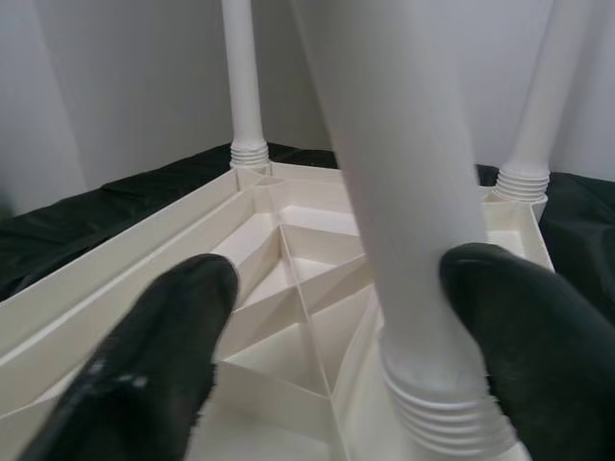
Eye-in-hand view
What's the camera's distance to the surface at (18,352)?
=> 23.5cm
Give the depth of the surface at (412,133) relative to the camera.
=> 8.8cm
Which sits closer to the camera, the surface at (242,184) or the surface at (540,174), in this frame?
=> The surface at (540,174)
For this photo, is the surface at (607,141) or the surface at (414,150) closer to the camera?
=> The surface at (414,150)
From this vantage point, how far off is the surface at (386,55)?
=> 8.5cm
